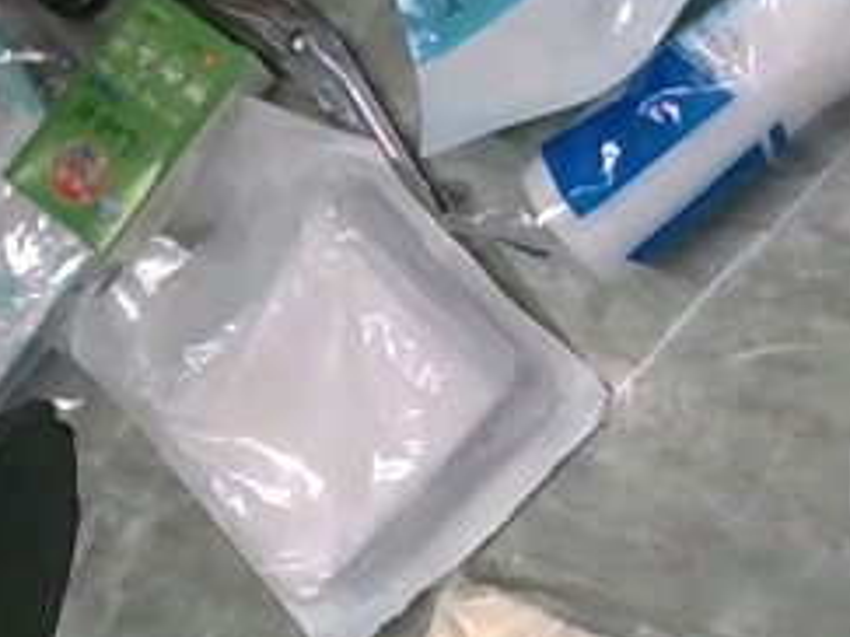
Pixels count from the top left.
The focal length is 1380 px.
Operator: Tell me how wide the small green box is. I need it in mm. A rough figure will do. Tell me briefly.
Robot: The span of the small green box from edge to edge is 32 mm.
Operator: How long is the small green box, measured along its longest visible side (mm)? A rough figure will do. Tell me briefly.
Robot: The longest side of the small green box is approximately 57 mm.
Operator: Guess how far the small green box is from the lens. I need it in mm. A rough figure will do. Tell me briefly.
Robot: The small green box is at a depth of 317 mm.
